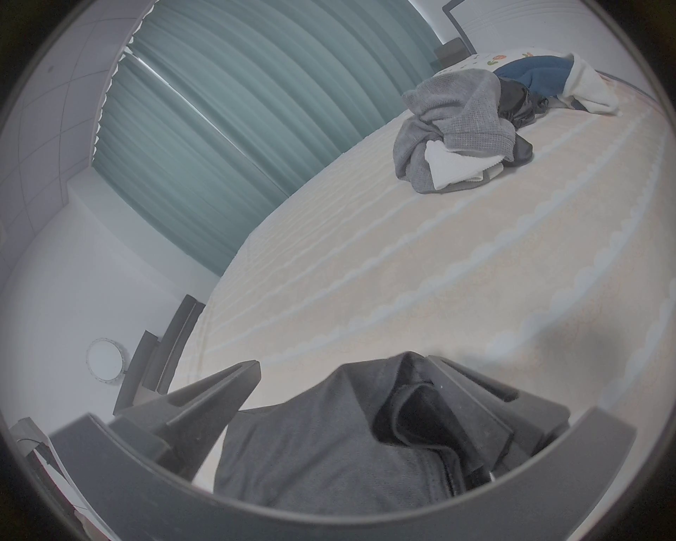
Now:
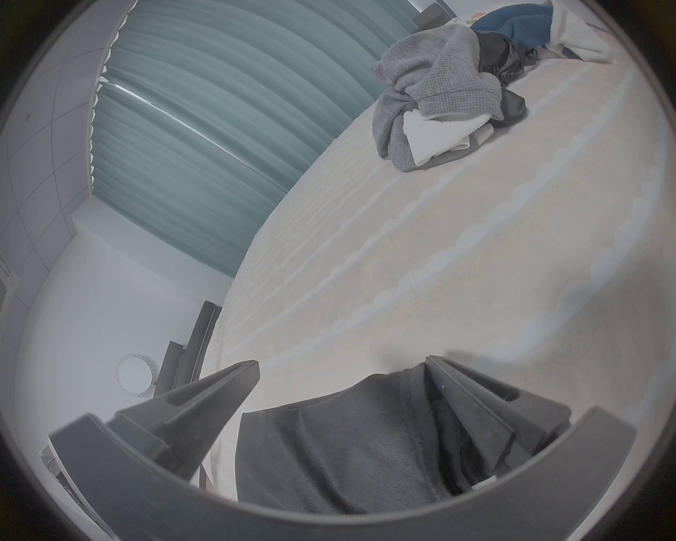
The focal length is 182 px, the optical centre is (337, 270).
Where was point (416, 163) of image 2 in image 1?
[435, 187]
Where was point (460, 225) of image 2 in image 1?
[472, 243]
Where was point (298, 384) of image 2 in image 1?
[308, 379]
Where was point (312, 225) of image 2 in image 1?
[321, 230]
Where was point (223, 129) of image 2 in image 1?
[235, 124]
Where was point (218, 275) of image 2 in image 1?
[202, 270]
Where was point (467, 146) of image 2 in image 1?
[480, 179]
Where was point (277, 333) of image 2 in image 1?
[281, 330]
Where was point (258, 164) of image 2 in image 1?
[263, 165]
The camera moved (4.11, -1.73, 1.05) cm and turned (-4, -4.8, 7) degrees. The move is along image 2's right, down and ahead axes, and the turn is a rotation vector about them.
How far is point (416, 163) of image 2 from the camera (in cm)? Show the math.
Match in image 1: (435, 187)
Lens distortion: too large to triangulate
Depth by eye ≈ 18.1 cm
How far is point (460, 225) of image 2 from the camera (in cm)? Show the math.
Match in image 1: (472, 243)
Lens distortion: too large to triangulate
Depth by eye ≈ 12.8 cm
